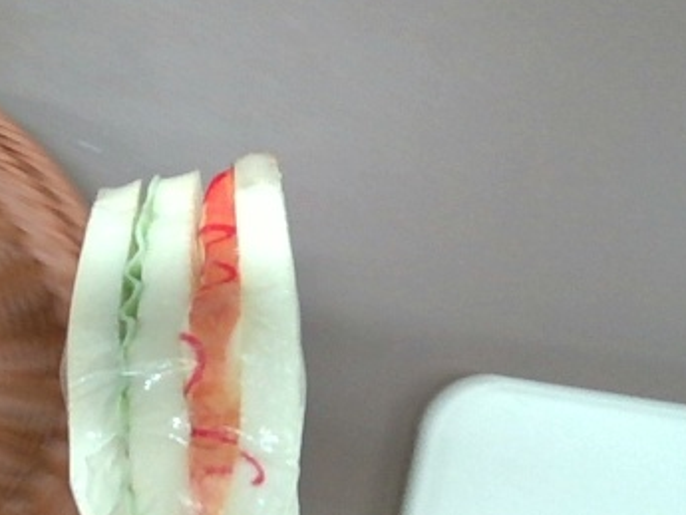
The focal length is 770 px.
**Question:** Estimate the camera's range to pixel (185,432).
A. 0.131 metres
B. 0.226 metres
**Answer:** A. 0.131 metres

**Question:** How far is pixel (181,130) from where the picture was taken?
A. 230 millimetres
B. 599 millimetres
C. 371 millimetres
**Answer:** C. 371 millimetres

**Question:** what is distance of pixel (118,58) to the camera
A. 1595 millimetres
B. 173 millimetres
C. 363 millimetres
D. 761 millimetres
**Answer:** C. 363 millimetres

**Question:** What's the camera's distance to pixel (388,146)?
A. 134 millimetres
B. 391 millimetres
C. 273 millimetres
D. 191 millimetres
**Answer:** B. 391 millimetres

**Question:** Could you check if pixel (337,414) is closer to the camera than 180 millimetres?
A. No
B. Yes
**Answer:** A. No

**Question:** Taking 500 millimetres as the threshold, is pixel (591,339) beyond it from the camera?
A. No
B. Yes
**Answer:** A. No

